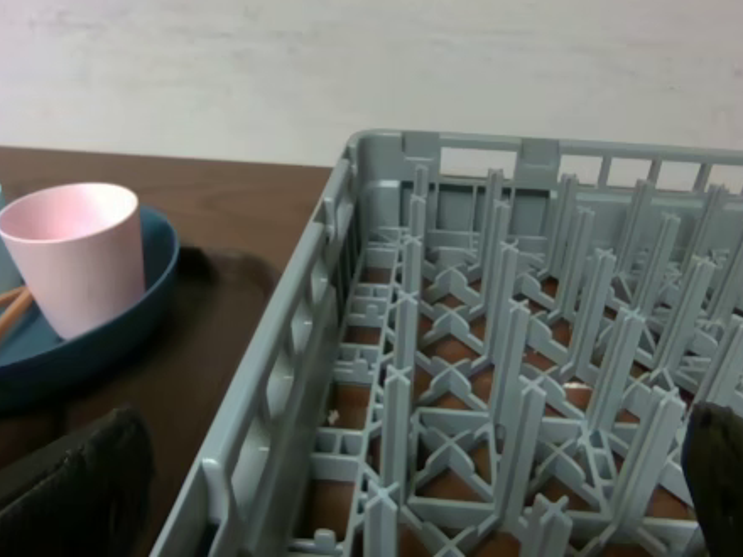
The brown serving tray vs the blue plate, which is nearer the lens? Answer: The blue plate
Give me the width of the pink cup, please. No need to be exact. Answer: ~7 cm
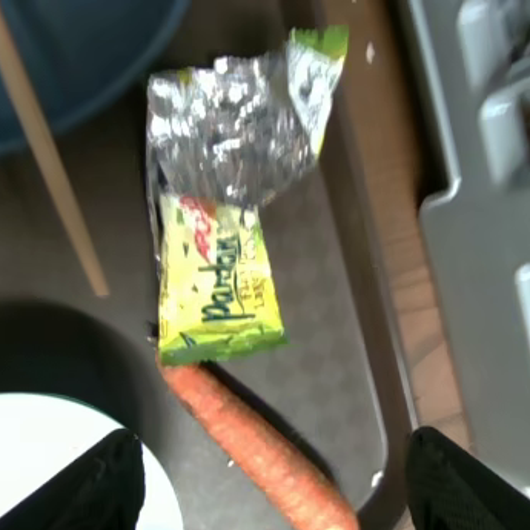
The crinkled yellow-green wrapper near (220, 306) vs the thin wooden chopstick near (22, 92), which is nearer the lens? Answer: The thin wooden chopstick
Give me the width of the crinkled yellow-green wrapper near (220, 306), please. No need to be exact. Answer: ~5 cm
